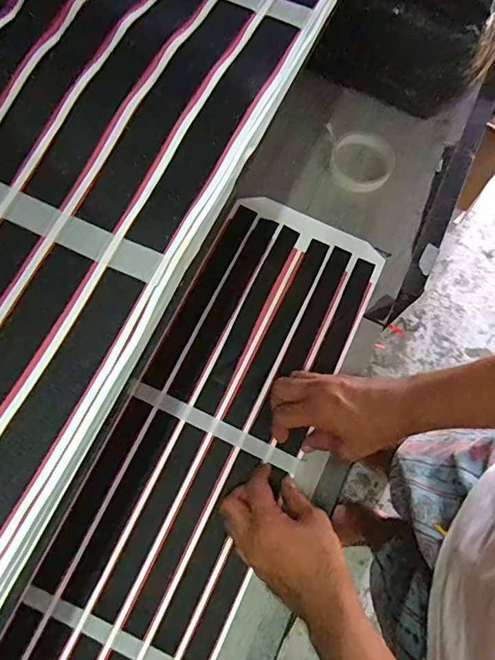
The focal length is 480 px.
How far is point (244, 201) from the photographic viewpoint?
0.624 meters

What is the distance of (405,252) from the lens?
0.631 meters

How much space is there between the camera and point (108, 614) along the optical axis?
1.641 feet

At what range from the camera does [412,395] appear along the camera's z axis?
44.3 cm

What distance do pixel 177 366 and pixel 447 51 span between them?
509mm

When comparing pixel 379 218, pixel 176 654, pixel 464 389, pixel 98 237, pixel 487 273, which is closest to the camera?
pixel 98 237

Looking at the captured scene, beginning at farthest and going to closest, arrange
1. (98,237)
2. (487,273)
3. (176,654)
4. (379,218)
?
(487,273) → (379,218) → (176,654) → (98,237)

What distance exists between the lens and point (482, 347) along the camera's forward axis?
4.630ft

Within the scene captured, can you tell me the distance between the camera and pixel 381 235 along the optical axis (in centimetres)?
63.2

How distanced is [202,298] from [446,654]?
43.2 centimetres

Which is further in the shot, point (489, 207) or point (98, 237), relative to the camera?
point (489, 207)

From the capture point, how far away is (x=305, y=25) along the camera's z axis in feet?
1.055

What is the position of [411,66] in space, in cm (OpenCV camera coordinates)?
(21.6, -34.7, 62.6)

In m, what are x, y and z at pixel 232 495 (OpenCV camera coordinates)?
(-0.016, 0.173, 0.499)

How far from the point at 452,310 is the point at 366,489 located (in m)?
0.602

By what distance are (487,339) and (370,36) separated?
1060 mm

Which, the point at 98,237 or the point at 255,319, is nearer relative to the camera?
the point at 98,237

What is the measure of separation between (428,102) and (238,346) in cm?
43.7

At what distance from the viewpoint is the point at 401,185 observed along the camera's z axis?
655 mm

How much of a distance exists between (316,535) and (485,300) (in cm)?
124.4

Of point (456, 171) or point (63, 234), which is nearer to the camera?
point (63, 234)

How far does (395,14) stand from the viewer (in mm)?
575

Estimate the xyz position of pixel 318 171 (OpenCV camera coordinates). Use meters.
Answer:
(0.094, -0.210, 0.631)
